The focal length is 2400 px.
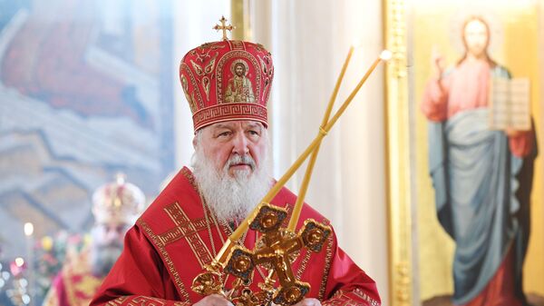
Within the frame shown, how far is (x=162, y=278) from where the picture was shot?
942 cm

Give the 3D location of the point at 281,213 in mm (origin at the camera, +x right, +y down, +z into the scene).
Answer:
(31, 199, 7863)

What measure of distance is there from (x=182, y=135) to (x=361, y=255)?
2641mm

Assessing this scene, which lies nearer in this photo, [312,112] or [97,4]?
[312,112]

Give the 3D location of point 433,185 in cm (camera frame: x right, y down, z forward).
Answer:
(103, 21, 1521)

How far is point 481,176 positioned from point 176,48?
338 cm

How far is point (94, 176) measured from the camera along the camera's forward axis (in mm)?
18313

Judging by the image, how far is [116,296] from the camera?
29.8 ft

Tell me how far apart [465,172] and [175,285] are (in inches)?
245

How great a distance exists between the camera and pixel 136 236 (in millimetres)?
9402

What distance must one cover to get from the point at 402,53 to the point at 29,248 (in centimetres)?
265

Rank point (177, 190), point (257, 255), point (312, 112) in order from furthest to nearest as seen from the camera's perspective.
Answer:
1. point (312, 112)
2. point (177, 190)
3. point (257, 255)

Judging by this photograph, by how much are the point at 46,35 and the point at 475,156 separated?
4.39 metres

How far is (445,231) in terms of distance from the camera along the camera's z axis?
1525cm

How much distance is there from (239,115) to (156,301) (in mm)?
1067

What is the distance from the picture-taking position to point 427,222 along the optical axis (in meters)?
15.2

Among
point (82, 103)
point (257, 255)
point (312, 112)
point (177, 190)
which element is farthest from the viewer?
point (82, 103)

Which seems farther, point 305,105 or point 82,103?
point 82,103

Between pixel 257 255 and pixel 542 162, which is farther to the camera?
pixel 542 162

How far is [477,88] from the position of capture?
15.3 metres

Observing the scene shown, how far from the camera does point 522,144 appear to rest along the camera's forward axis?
50.0 feet

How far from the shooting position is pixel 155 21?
60.4ft

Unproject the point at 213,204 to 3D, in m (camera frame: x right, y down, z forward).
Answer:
(-0.23, 0.21, 9.62)
